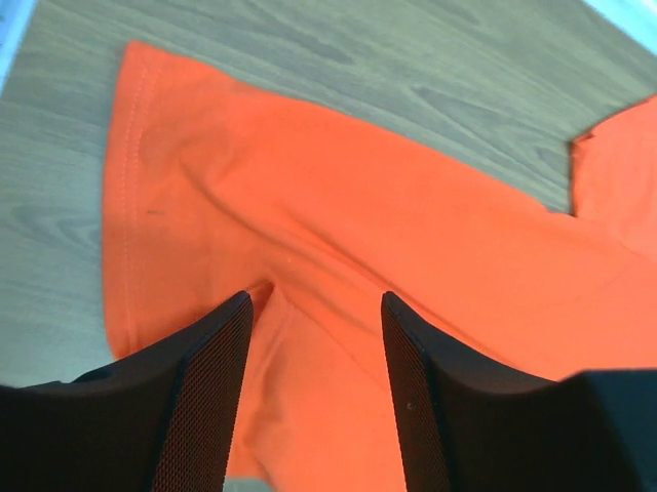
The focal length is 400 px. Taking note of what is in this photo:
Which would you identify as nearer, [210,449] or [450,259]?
[210,449]

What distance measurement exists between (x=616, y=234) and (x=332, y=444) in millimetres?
320

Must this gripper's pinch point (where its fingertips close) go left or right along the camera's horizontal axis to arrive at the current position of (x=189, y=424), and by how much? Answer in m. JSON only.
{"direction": "left", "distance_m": 0.025}

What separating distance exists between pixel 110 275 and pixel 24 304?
46 mm

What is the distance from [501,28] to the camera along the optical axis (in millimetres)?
315

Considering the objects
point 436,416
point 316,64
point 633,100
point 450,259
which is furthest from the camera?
point 633,100

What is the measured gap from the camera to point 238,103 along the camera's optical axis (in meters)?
0.253

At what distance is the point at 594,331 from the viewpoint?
370mm

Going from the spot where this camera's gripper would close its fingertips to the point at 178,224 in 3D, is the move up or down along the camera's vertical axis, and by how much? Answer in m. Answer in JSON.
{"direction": "up", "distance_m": 0.033}

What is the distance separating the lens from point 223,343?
0.366ft

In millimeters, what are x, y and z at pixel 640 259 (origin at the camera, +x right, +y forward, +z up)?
(299, 385, -8)

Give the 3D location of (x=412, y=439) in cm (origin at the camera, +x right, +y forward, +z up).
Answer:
(2.0, 9.8, -4.6)

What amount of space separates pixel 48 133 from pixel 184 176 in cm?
7.4

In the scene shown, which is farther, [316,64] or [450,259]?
[450,259]

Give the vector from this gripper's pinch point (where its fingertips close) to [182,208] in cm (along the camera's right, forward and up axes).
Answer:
(-8.6, 9.7, 4.3)

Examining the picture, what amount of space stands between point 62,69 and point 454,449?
267 millimetres

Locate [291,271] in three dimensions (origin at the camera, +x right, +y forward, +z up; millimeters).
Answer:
(-27, 270, -13)

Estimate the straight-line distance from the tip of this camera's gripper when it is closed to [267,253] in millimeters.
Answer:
122

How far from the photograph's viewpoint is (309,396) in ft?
0.918

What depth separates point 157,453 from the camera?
7.1 centimetres

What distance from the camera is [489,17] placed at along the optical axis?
1.021 ft

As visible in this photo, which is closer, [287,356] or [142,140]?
[142,140]

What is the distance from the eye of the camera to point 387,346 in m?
0.140

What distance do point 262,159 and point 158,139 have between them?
0.063 metres

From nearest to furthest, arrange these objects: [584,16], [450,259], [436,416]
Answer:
[436,416] → [450,259] → [584,16]

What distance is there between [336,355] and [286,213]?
0.105 m

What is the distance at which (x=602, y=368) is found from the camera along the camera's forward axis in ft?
1.254
